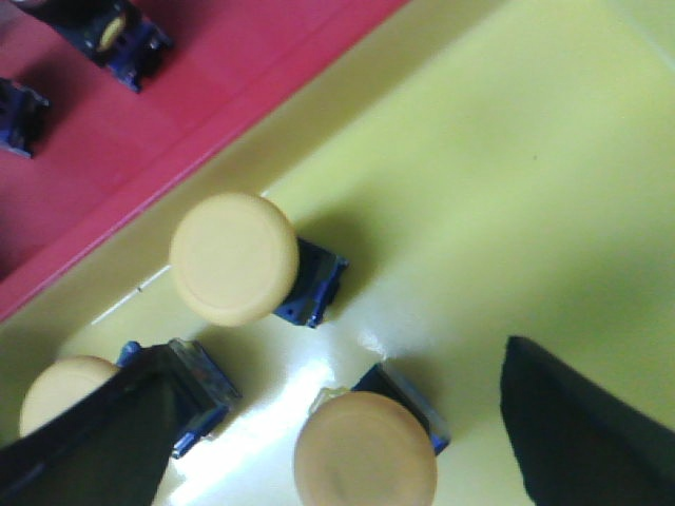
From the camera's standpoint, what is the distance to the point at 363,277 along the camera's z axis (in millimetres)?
213

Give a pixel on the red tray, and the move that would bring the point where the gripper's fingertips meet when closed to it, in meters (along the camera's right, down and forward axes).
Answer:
(158, 106), offset (-0.086, -0.095, 0.127)

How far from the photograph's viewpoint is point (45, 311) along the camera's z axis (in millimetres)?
217

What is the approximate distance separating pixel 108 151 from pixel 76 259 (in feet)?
0.21

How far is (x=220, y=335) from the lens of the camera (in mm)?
221

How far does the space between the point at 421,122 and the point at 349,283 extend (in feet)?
0.24

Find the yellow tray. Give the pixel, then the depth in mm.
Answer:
(507, 178), 207 mm

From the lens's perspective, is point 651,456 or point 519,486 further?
point 519,486

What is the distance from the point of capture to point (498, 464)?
191mm

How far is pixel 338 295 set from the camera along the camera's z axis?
8.41 inches

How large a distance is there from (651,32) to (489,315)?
0.13m

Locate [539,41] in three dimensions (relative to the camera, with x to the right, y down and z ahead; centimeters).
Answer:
(8.1, -8.2, 21.2)

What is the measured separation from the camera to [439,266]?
0.679 feet

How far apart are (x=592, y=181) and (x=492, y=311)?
0.206 feet

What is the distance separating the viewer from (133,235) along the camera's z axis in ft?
0.69

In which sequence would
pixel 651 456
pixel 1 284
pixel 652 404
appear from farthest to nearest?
pixel 1 284 > pixel 652 404 > pixel 651 456

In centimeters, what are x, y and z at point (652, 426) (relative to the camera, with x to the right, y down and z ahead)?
(4.7, 2.8, 7.9)

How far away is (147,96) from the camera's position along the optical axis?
24.6 cm

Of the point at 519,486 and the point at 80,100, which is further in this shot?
the point at 80,100
